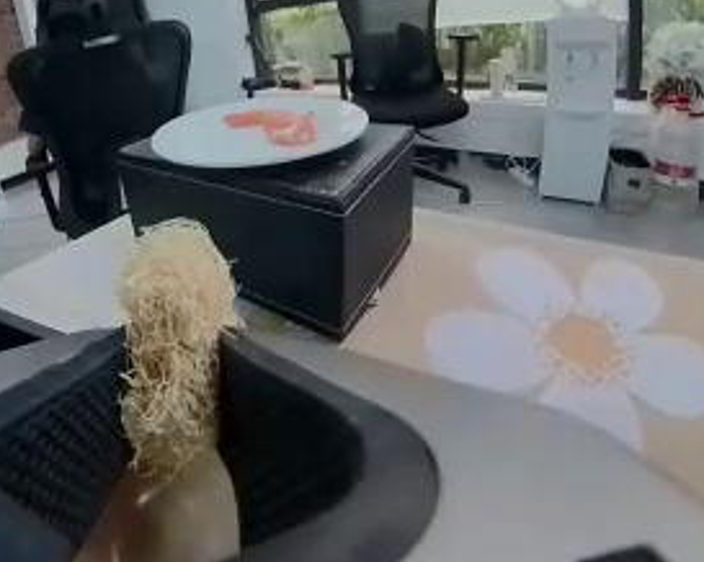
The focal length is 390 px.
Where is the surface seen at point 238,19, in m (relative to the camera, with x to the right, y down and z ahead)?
(-0.751, -1.988, 2.470)

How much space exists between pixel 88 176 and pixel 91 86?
0.956 feet

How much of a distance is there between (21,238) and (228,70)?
6.717 ft

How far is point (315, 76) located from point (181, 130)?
2848mm

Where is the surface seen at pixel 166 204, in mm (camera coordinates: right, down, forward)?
(-140, -53, 275)

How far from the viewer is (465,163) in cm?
239.7

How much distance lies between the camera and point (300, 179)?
224 millimetres

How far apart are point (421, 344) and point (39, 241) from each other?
230.9cm

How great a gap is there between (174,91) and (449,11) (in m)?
2.036

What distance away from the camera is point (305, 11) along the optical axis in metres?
2.425

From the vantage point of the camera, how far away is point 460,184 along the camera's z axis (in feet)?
6.745

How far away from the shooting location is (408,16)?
177.1 cm

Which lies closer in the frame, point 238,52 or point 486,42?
point 486,42

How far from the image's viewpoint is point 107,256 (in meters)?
0.319

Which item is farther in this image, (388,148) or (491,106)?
(491,106)

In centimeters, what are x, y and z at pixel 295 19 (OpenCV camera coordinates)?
(-29.5, -191.4, 249.5)

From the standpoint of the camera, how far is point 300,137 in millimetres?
252

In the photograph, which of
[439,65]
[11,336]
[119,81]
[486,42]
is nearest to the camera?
[11,336]

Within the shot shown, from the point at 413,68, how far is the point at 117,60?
1574 millimetres

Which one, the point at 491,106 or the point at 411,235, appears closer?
the point at 411,235

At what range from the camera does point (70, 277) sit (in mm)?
293

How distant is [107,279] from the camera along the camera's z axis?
29.7 centimetres

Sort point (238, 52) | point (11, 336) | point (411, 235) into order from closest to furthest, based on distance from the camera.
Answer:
point (11, 336) < point (411, 235) < point (238, 52)
